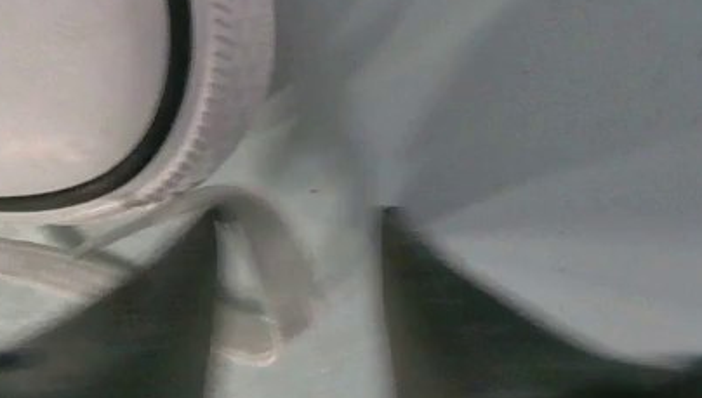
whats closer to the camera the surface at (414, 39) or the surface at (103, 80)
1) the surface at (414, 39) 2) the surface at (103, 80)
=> 2
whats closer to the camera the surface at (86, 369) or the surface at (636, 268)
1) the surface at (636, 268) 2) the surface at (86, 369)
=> 2
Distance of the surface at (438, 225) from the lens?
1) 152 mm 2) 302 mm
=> 1
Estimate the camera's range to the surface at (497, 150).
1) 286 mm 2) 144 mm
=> 2
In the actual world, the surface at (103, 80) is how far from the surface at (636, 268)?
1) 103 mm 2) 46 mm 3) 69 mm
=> 1
